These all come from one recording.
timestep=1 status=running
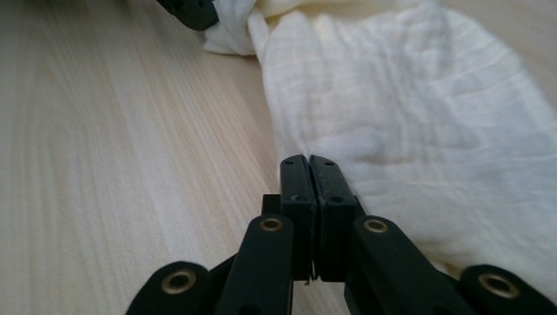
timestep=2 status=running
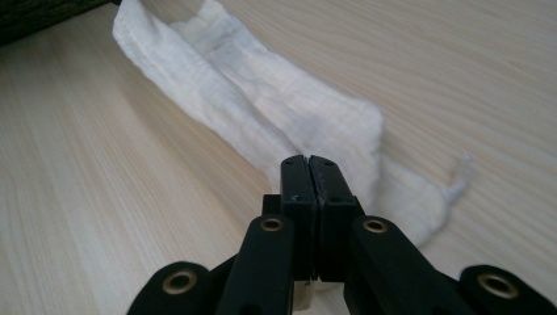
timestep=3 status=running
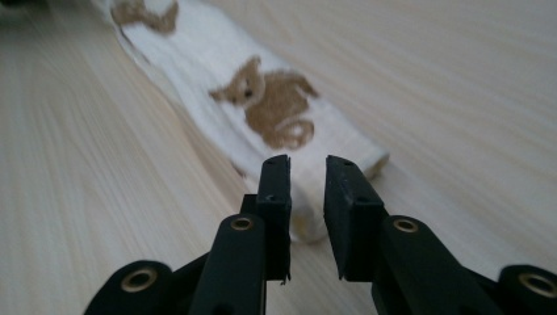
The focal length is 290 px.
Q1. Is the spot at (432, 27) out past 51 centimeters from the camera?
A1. No.

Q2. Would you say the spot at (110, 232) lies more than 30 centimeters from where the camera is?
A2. No.

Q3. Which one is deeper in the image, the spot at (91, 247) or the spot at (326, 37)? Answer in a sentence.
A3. Comparing the spot at (91, 247) and the spot at (326, 37), the more distant object is the spot at (326, 37).

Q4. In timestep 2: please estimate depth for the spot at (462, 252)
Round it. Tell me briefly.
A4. The camera depth at the spot at (462, 252) is 15 centimeters.

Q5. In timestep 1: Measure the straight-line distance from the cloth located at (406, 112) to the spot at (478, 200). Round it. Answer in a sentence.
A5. The actual distance between the cloth located at (406, 112) and the spot at (478, 200) is close to 5 centimeters.

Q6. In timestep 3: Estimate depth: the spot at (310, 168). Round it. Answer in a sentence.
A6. From the lens, the spot at (310, 168) is about 13 centimeters away.

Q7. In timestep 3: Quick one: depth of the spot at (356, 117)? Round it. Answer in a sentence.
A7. In camera coordinates, the spot at (356, 117) has a depth of 17 centimeters.

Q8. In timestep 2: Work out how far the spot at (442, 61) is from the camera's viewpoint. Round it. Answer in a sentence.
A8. The spot at (442, 61) has a depth from the camera of 23 centimeters.

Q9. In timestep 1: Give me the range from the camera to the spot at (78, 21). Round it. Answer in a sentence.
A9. The picture puts the spot at (78, 21) at a depth of 20 centimeters.

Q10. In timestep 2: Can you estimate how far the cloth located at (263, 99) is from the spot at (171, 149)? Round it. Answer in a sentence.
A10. The 3D distance between the spot at (171, 149) and the cloth located at (263, 99) comes to 7 centimeters.

